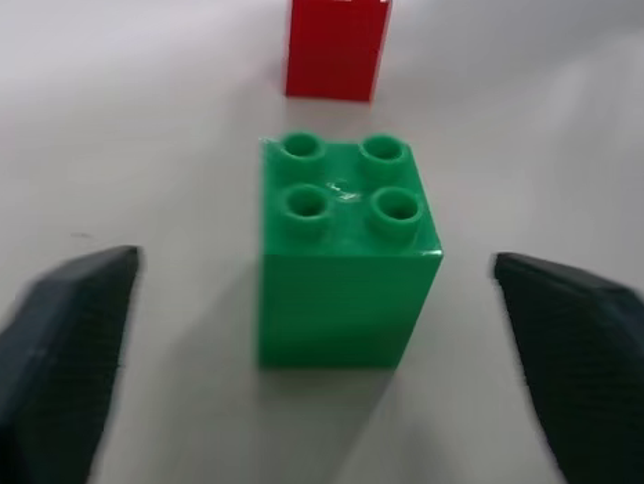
The segment joining the red cube at pixel column 337, row 22 and the green cube at pixel column 346, row 252 has a length of 113 millimetres.
The span of the green cube at pixel column 346, row 252 along its longest direction is 49 millimetres.
A gripper closing on the green cube at pixel column 346, row 252 needs an opening of about 32 millimetres.
Depth comparison of the red cube at pixel column 337, row 22 and the green cube at pixel column 346, row 252: the farther is the red cube.
